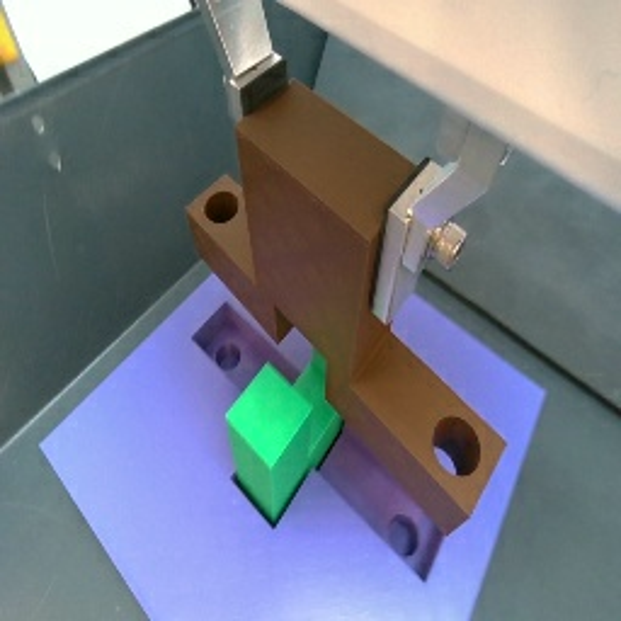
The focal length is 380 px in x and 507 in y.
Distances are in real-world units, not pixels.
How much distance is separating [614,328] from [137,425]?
1.198 feet

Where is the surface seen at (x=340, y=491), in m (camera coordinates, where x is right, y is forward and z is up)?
(0.023, 0.238, -0.086)

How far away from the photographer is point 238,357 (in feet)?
0.96

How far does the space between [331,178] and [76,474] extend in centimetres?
19.6

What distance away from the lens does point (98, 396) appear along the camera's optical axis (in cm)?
23.8

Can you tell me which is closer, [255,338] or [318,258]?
[318,258]

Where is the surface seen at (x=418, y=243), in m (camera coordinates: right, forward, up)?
(0.032, 0.106, 0.014)

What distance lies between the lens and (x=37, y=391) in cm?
28.3

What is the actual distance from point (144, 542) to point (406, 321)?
0.650ft

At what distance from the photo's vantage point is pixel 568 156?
63 mm

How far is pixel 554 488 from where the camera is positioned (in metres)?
0.28

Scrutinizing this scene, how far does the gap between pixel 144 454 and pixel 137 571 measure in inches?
1.88

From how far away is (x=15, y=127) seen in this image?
236 millimetres

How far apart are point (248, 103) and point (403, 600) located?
19.0 centimetres

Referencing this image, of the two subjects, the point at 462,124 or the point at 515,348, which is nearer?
the point at 462,124

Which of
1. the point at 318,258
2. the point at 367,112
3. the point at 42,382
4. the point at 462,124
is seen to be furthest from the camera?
the point at 367,112

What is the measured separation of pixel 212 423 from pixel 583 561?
10.24 inches

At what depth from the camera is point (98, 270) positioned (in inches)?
11.72

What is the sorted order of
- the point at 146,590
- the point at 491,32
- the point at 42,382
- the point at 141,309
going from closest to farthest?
the point at 491,32 < the point at 146,590 < the point at 42,382 < the point at 141,309

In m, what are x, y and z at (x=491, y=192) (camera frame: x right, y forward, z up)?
(0.171, 0.343, 0.080)

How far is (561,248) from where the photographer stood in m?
0.32

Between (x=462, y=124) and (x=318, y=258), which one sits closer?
(x=462, y=124)

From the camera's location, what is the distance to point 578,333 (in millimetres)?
316
